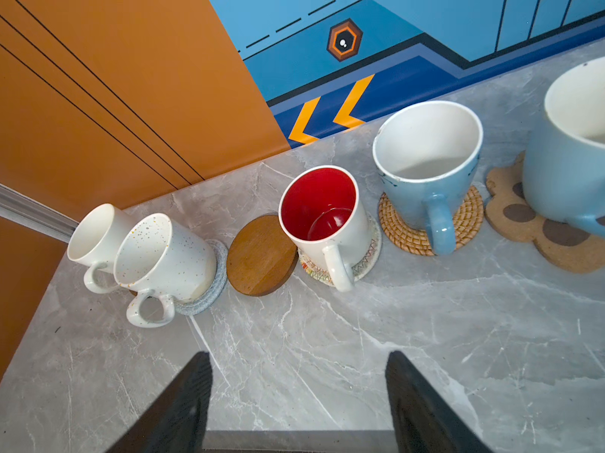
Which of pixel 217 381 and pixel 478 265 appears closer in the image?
pixel 478 265

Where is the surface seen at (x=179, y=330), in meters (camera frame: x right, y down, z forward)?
(-0.171, 0.136, 0.358)

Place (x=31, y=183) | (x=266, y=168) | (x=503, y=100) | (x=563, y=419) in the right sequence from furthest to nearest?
(x=31, y=183) → (x=266, y=168) → (x=503, y=100) → (x=563, y=419)

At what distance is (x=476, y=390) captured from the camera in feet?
0.693

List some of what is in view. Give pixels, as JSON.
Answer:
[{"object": "plain white cup", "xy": [97, 235]}]

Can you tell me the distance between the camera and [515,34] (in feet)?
1.069

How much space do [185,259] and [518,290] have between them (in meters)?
0.345

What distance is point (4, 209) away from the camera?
54.6 centimetres

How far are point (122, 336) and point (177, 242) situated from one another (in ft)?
0.694

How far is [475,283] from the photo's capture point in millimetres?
244

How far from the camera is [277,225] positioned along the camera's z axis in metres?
0.359

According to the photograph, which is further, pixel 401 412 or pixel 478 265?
pixel 478 265

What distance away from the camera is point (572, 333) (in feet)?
0.669

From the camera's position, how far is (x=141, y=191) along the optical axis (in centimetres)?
56.1

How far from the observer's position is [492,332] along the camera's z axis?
0.733ft

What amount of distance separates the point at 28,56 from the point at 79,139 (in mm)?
134

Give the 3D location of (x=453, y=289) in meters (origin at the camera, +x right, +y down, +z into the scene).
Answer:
(0.147, 0.057, 0.249)

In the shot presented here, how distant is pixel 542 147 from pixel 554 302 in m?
0.124
